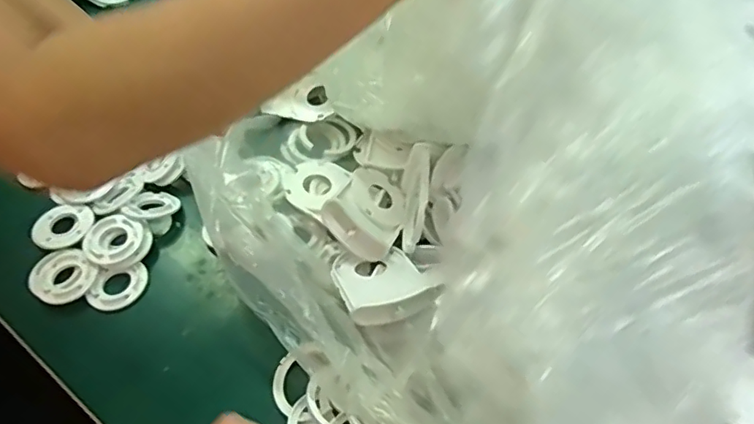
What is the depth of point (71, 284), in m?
0.416
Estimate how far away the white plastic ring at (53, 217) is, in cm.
44.9
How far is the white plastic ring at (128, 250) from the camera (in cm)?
43.1
